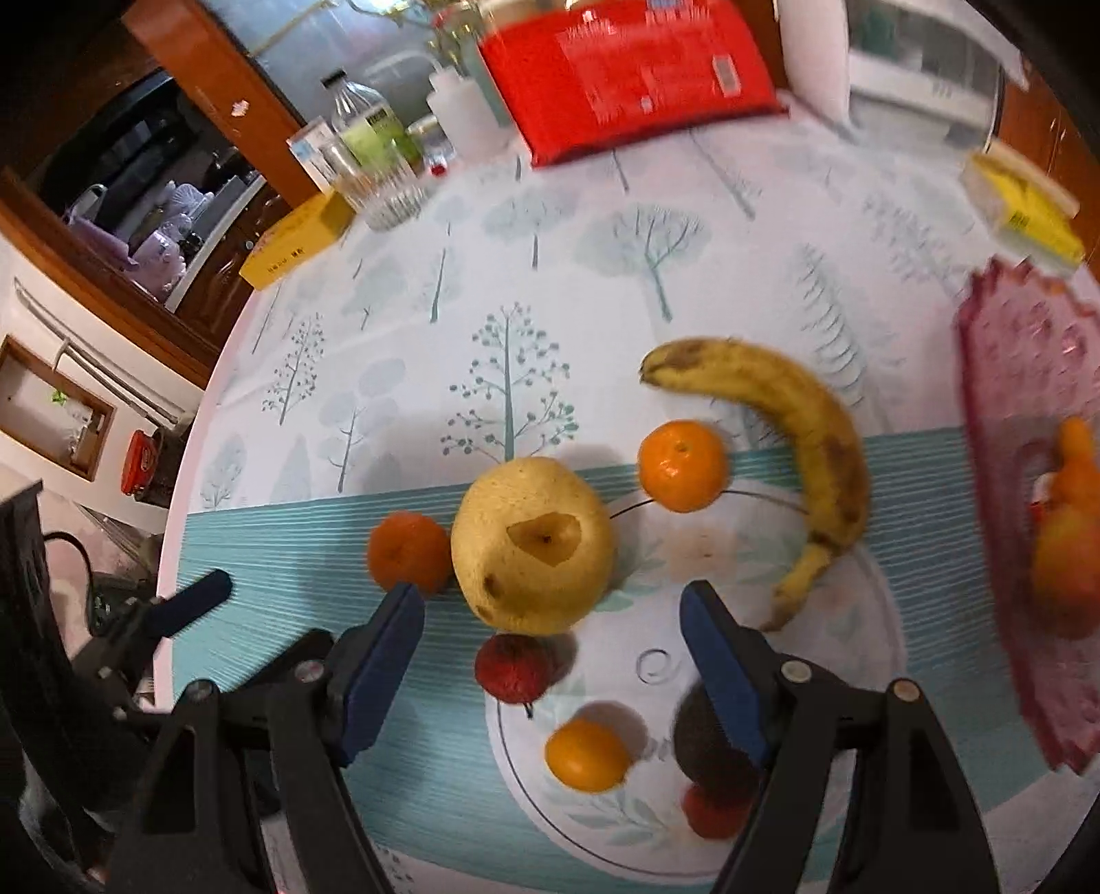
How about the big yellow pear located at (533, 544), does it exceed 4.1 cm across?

Yes

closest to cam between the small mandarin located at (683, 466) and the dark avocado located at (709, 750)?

Pretty sure it's the dark avocado.

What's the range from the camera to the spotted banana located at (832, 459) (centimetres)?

Roughly 15.0 cm.

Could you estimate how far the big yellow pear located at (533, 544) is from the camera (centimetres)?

Close to 15.8 cm.

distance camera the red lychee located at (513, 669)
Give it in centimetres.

It's 16.0 cm away.

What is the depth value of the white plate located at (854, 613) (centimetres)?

It's 14.7 cm away.

